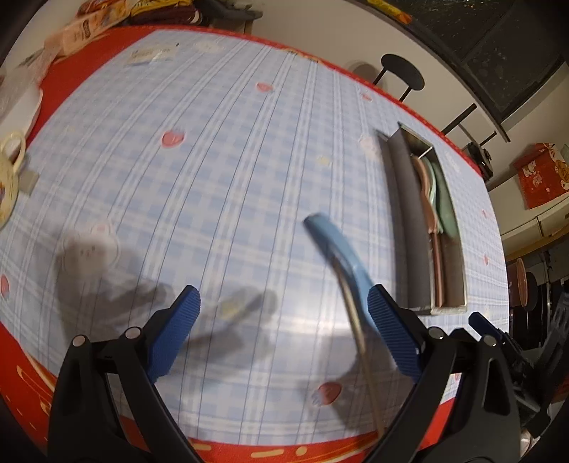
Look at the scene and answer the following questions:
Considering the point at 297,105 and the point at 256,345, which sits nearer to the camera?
the point at 256,345

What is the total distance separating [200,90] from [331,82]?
24.9cm

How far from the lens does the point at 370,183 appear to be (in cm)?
26.3

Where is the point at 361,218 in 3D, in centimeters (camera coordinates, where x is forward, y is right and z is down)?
(23.6, 8.7, -1.1)

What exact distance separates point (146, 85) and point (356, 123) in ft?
1.060

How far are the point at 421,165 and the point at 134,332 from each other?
1.310 ft

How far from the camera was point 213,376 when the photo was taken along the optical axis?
0.134 m

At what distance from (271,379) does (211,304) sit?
7.8 centimetres

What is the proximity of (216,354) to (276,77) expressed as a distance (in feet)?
1.225

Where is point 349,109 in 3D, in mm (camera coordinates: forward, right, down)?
(321, 109, -202)

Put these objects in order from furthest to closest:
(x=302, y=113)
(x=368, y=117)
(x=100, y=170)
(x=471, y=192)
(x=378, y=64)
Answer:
(x=378, y=64) → (x=471, y=192) → (x=368, y=117) → (x=302, y=113) → (x=100, y=170)

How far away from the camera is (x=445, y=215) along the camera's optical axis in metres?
0.267

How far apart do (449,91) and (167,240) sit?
155.1cm

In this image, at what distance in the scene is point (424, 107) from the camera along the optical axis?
1.024 meters

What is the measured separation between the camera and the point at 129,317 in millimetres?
128

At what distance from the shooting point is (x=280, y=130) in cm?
24.5

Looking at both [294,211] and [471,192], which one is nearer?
[294,211]

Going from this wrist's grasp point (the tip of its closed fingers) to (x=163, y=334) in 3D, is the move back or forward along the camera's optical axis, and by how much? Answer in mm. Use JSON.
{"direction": "back", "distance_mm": 62}

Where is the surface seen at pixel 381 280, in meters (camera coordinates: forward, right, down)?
(0.214, 0.103, 0.055)

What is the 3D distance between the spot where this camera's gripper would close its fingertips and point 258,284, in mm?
49

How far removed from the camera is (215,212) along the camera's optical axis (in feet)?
0.603

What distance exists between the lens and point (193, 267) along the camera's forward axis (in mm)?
161

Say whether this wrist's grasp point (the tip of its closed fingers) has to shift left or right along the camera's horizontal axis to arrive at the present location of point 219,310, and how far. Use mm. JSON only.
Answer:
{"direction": "left", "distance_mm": 50}

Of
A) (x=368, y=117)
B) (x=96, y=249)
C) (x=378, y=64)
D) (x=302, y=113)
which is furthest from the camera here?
(x=378, y=64)

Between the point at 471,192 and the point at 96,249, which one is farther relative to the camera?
the point at 471,192

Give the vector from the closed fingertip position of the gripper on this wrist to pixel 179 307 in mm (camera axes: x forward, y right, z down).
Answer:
(-44, -47, 1)

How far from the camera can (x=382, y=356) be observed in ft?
0.599
